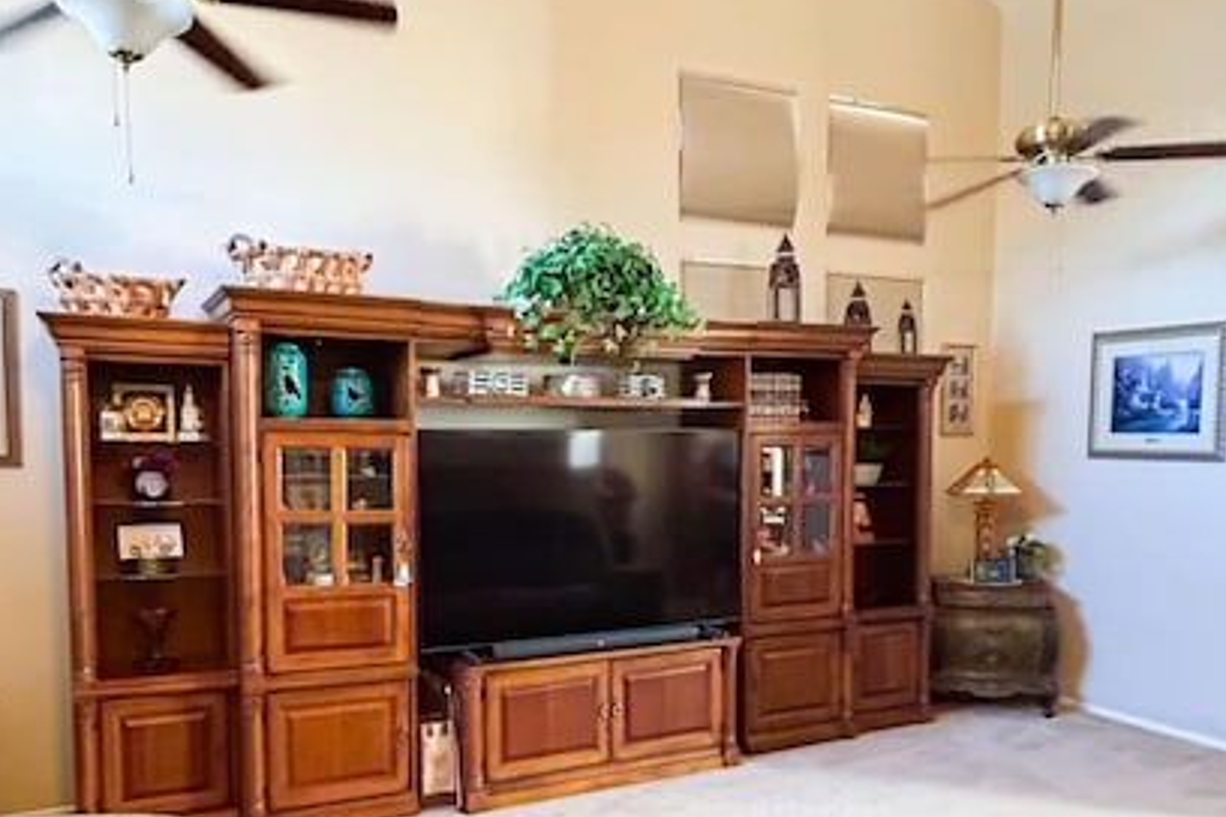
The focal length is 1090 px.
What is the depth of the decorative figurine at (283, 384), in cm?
423.0
